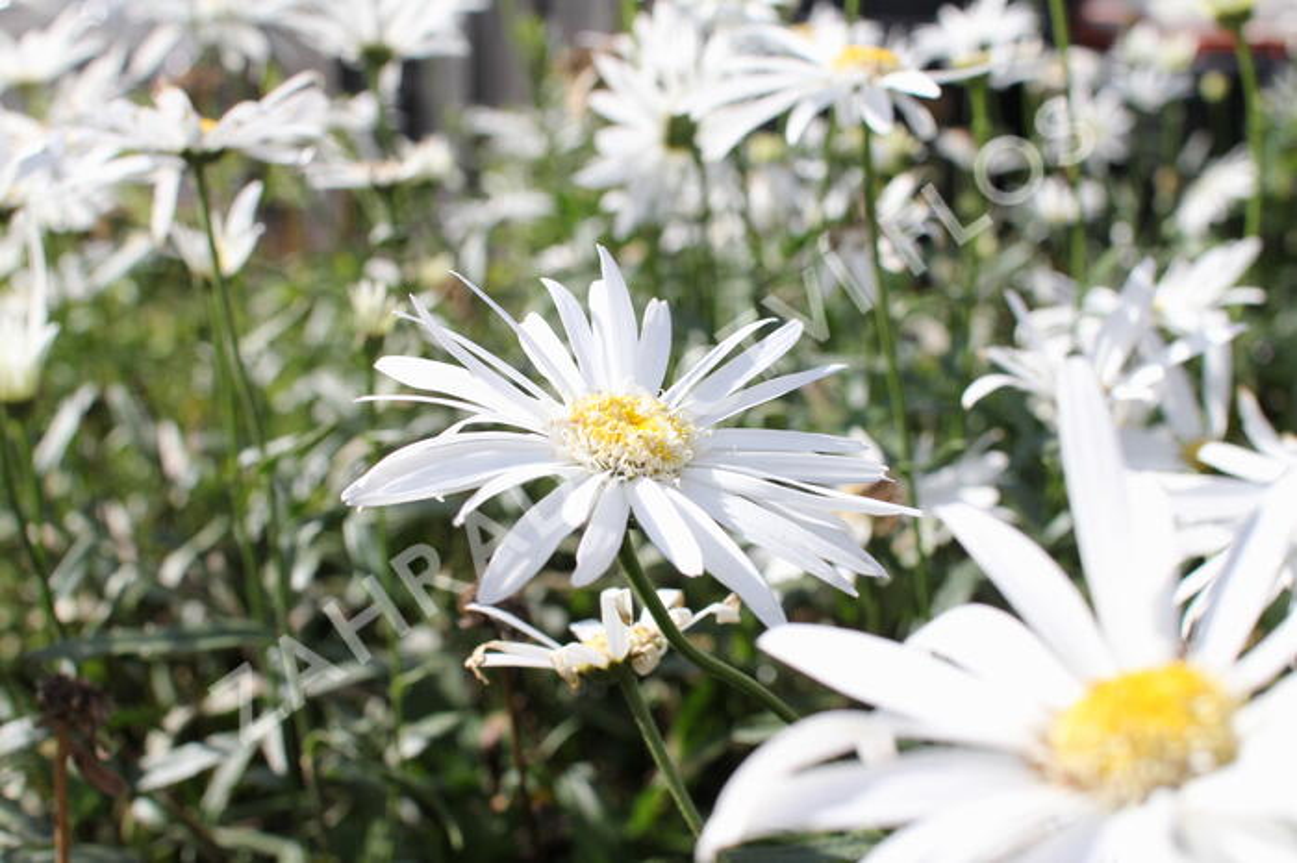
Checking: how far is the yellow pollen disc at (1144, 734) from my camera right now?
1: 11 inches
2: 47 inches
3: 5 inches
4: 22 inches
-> 1
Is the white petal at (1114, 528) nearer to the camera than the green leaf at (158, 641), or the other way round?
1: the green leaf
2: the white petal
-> 2
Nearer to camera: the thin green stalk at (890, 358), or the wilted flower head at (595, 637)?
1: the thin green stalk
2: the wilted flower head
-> 2
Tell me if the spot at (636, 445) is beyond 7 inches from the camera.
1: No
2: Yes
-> 2
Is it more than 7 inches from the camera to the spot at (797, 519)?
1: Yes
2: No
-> 1
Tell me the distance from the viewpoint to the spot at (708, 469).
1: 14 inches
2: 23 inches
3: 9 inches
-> 1
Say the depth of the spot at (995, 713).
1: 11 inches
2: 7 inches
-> 1
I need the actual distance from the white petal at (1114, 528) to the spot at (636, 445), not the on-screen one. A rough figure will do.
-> 3 inches
